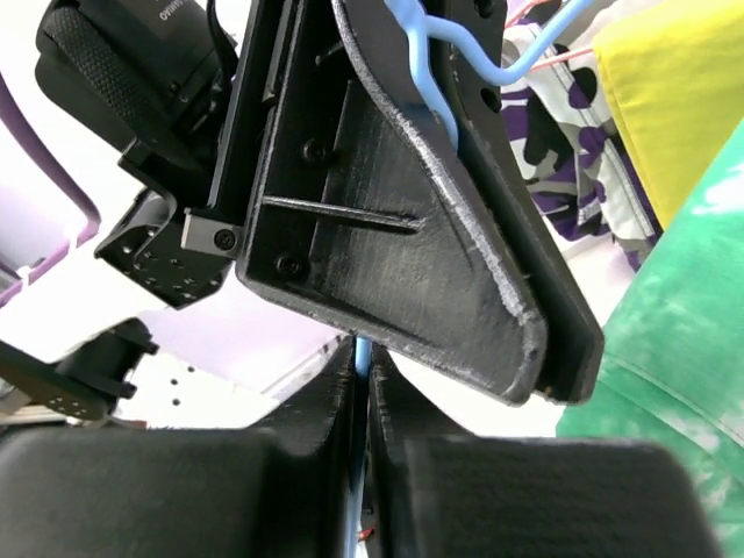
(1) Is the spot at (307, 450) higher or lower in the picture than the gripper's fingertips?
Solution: lower
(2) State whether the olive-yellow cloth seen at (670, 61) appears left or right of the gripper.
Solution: right
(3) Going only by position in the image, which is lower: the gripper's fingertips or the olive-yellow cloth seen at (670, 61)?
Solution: the gripper's fingertips
